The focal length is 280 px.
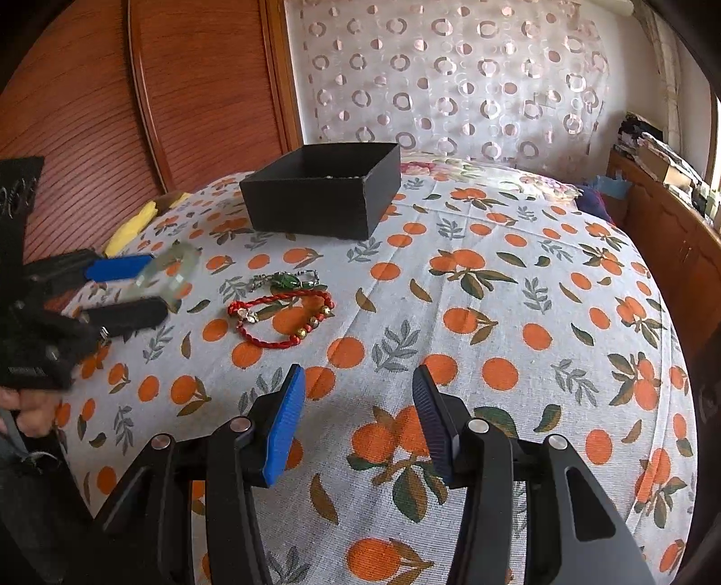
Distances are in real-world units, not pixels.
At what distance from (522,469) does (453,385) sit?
0.073m

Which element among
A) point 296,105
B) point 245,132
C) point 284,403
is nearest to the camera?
point 284,403

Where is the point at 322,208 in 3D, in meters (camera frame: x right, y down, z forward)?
(-0.030, -0.079, 0.221)

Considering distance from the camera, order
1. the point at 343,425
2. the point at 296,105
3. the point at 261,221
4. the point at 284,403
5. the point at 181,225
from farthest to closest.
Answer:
the point at 296,105, the point at 181,225, the point at 261,221, the point at 343,425, the point at 284,403

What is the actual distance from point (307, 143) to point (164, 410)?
2.503 meters

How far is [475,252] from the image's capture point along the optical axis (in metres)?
0.210

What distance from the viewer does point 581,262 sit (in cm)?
19.2

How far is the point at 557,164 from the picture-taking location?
4.664 feet

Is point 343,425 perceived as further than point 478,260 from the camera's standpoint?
No

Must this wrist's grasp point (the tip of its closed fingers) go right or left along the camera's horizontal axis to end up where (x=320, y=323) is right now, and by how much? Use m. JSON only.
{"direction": "left", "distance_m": 0.025}

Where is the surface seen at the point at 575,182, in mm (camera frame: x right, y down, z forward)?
(1586, -887, 1425)

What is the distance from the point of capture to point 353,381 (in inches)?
5.56

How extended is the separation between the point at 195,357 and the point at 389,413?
12.8cm

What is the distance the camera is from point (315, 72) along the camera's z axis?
1622 millimetres

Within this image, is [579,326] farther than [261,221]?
No

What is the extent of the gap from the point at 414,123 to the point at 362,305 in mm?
2074

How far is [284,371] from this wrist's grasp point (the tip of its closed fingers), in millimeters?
47

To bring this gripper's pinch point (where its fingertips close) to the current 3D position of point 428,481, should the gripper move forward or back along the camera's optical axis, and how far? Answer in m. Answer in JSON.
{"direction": "back", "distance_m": 0.029}

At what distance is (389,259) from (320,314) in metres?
0.074

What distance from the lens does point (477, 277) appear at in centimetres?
18.9

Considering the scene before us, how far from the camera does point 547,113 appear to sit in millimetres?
1214

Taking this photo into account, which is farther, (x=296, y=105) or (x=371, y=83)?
(x=296, y=105)

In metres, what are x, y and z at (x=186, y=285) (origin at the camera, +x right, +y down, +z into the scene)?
(-0.156, -0.016, 0.216)

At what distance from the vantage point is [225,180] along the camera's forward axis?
0.442 meters

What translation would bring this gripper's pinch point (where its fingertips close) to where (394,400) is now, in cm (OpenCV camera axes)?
(1.6, 1.2, 0.2)

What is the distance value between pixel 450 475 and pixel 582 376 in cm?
12.2

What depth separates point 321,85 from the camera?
1698 millimetres
